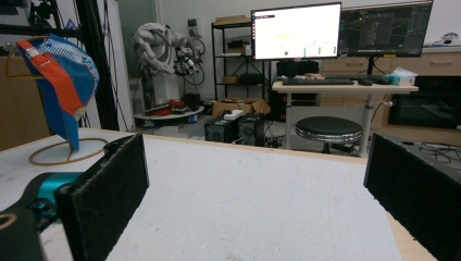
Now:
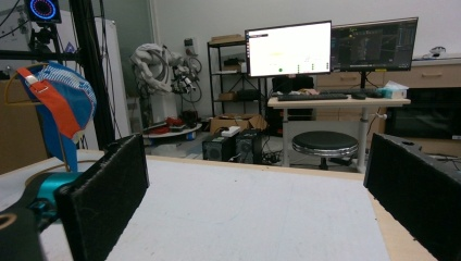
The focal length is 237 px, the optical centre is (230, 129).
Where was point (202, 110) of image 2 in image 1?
[205, 93]
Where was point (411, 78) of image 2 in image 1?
[420, 65]
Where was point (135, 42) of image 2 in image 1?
[137, 21]
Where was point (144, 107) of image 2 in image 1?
[146, 88]
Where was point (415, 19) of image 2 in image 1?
[430, 1]
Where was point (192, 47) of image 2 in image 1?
[196, 28]
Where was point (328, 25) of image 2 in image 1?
[338, 7]
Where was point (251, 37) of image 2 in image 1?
[257, 18]
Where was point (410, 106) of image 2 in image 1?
[417, 94]
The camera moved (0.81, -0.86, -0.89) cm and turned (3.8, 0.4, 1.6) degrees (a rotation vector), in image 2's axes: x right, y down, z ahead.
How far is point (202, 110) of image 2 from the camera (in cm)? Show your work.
Same point in image 1: (205, 93)
Lens distortion: small
With the camera's turn undone = (205, 93) rotated by (-3.8, -0.4, -1.6) degrees = (203, 110)
Shift in x = 203 - 202 = 1 px, too small to triangulate
Depth by eye ~ 370.0 cm
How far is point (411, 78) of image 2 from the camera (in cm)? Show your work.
Same point in image 1: (420, 65)
Lens distortion: small
With the camera's turn undone = (420, 65) rotated by (-3.8, -0.4, -1.6) degrees = (413, 77)
Shift in x = 413 - 411 = 2 px, too small to triangulate
Depth by eye ~ 208.2 cm
